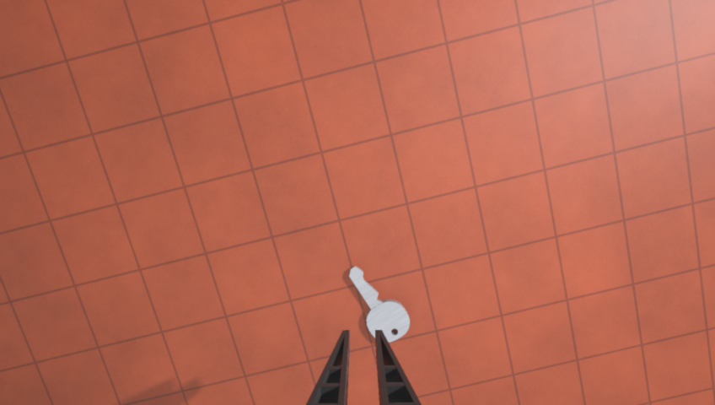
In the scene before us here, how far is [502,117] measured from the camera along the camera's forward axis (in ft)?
0.653

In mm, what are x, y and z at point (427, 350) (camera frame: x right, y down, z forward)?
(41, 88, 219)

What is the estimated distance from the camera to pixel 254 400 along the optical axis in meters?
0.222

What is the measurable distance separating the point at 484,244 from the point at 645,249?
0.092 m

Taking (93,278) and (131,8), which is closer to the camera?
(131,8)

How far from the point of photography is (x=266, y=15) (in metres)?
0.190

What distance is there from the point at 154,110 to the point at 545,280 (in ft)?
0.776

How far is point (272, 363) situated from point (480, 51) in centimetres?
21.0

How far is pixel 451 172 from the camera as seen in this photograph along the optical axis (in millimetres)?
203

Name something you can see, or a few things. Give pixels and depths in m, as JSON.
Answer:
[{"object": "key", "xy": [381, 310], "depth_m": 0.211}]

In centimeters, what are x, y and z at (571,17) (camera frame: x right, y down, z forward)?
(11.1, -9.6, 19.2)

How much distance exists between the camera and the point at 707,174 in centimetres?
20.5

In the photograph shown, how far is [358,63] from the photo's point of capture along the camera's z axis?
19.4cm

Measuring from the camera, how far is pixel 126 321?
214 mm

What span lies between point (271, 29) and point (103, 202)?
0.132 metres

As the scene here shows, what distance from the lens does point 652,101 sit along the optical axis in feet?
0.652
